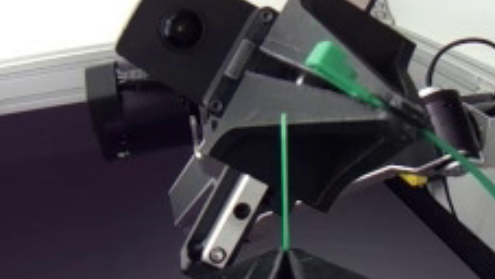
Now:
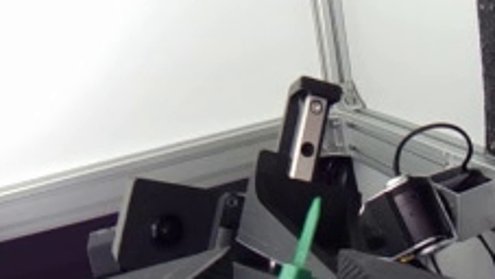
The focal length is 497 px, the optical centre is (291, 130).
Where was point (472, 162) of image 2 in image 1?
out of view
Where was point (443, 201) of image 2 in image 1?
[473, 122]
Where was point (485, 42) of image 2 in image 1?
out of view
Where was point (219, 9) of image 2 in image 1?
out of view
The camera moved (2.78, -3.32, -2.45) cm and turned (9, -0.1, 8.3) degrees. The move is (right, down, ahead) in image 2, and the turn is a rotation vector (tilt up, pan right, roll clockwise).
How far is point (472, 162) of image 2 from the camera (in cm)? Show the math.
In image 1: out of view, so can't triangulate
Depth ≈ 53.0 cm
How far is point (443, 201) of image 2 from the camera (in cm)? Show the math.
In image 1: (473, 122)
Lens distortion: too large to triangulate
Depth ≈ 49.9 cm
